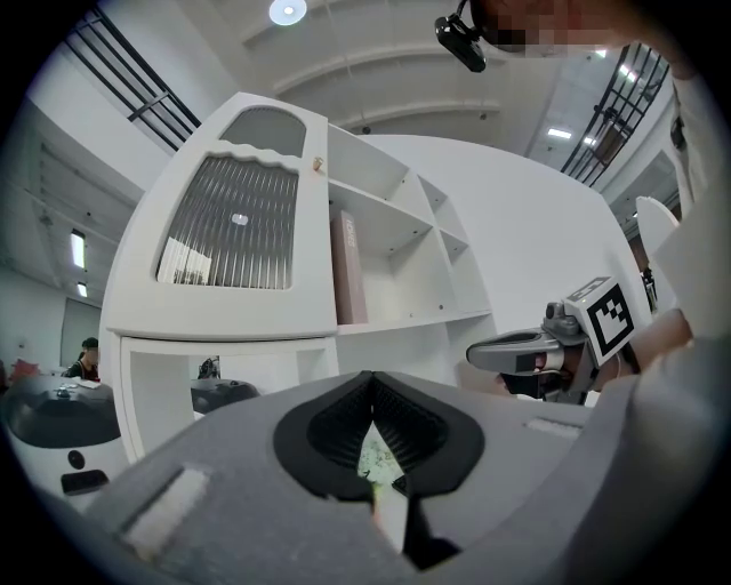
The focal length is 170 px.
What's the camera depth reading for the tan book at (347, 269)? approximately 0.349 m
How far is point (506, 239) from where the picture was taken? approximately 0.837 m
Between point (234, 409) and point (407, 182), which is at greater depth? point (407, 182)
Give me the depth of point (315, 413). approximately 0.061 m
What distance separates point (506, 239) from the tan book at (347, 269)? approximately 1.026 m
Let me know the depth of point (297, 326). approximately 0.207 m
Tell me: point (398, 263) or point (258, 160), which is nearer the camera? point (258, 160)
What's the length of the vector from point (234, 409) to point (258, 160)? approximately 0.375 m
